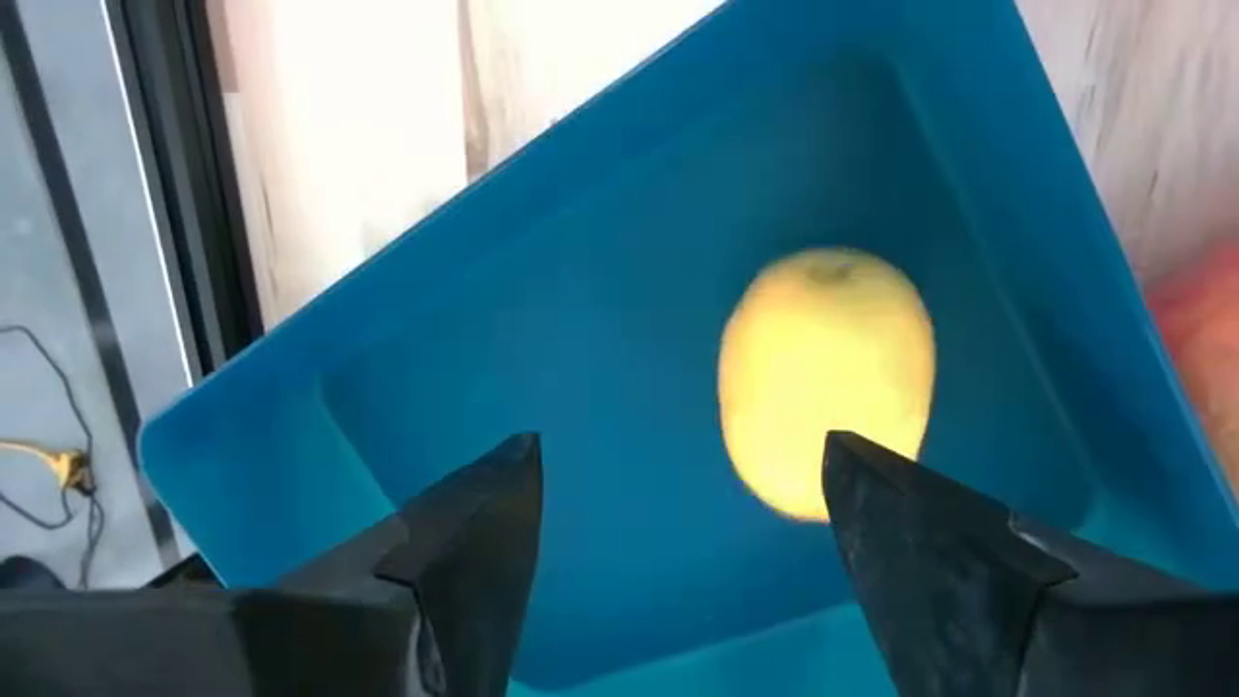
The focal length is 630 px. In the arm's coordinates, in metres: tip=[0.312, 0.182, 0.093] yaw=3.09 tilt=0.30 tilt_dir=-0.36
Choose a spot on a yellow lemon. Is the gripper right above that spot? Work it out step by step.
Yellow lemon: pixel (827, 335)
Going straight down, the gripper lands at: (734, 359)
Error right in the image ~ 0.024 m
Error up in the image ~ 0.009 m
Image right, in the arm's axes = (cos(yaw), sin(yaw)) = (cos(3.09), sin(3.09)) = (-0.999, 0.052)
Image up, in the arm's axes = (-sin(yaw), cos(yaw)) = (-0.052, -0.999)
Move = error right * image right + error up * image up = 0.024 * (-0.999, 0.052) + 0.009 * (-0.052, -0.999) = (-0.024, -0.008) m
Goal = tip + move = (0.312, 0.182) + (-0.024, -0.008) = (0.288, 0.174) m
Distance to move = sqrt((-0.024)**2 + (-0.008)**2) = 0.025 m
Lined up (within 0.02 m)? 0.025 >= 0.02, so no
